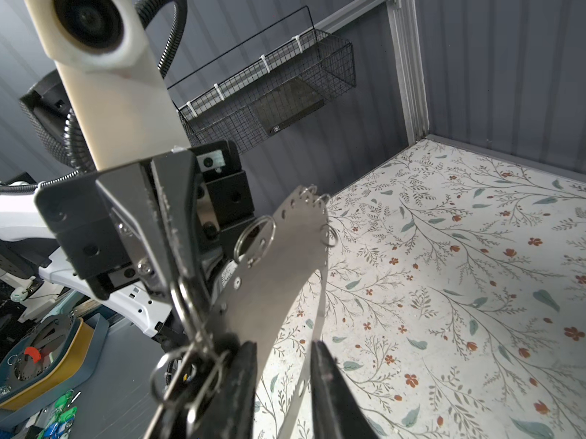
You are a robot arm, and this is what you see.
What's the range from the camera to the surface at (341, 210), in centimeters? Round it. roughly 68 cm
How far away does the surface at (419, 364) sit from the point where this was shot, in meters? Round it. roughly 0.36 m
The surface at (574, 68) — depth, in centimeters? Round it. roughly 42 cm
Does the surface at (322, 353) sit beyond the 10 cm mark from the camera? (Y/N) N
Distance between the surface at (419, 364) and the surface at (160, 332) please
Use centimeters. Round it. roughly 40 cm
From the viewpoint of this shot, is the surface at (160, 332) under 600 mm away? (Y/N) Y
